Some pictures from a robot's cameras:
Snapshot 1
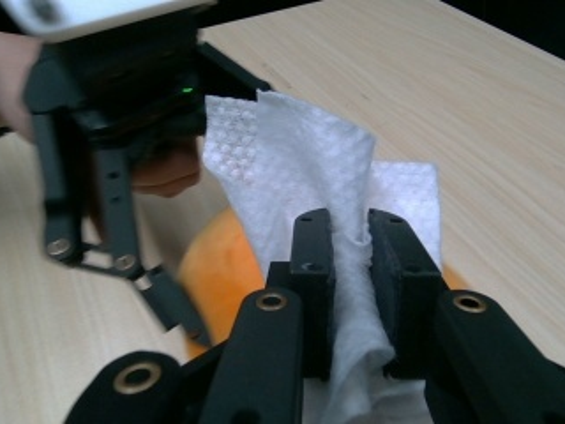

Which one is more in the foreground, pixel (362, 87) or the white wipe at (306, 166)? the white wipe at (306, 166)
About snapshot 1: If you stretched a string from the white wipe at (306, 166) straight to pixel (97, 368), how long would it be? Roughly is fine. approx. 7 inches
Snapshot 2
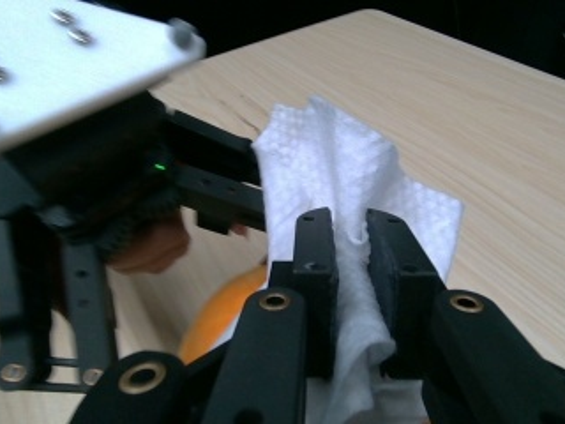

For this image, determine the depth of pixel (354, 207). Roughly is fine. approx. 4 inches
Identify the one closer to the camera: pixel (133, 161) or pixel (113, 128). pixel (113, 128)
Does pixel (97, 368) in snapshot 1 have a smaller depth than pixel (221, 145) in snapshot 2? no
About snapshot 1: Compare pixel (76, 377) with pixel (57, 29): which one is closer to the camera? pixel (57, 29)
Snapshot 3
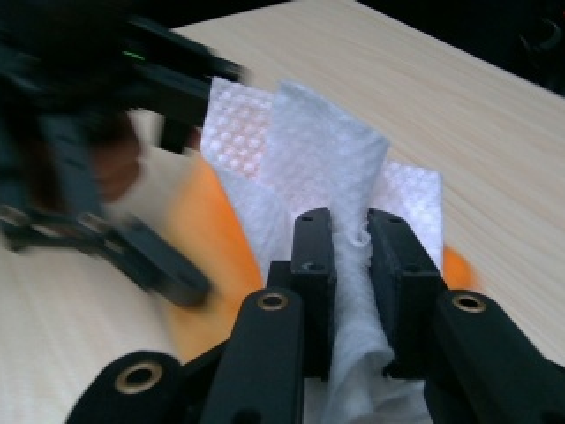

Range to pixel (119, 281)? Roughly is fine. approx. 10 inches
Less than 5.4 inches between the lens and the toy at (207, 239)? no
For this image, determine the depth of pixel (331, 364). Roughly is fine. approx. 3 inches
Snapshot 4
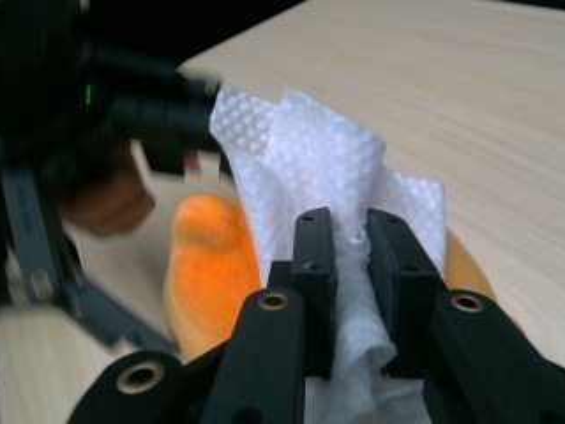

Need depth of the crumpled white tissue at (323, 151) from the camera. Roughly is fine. approx. 5 inches
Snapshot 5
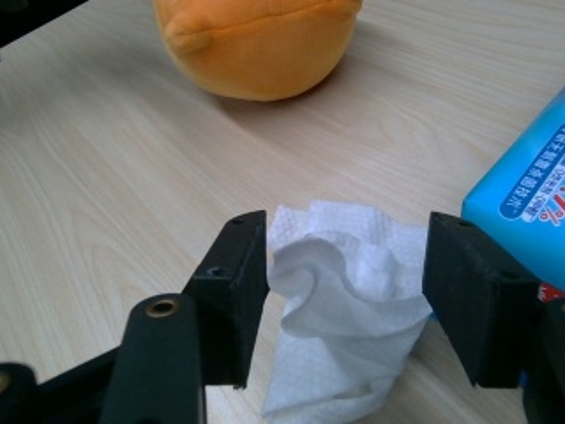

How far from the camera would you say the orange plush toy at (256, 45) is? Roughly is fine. approx. 8 inches
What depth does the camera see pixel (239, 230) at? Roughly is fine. approx. 4 inches
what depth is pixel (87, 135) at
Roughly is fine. approx. 12 inches
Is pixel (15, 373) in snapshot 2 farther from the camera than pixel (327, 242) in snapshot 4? yes
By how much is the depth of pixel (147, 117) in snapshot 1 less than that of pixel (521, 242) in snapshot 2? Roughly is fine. 5 inches
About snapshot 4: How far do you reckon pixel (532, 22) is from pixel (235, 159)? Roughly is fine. approx. 17 inches
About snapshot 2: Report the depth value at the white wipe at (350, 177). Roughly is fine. approx. 4 inches
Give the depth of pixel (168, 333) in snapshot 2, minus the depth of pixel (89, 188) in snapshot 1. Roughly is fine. 3 inches
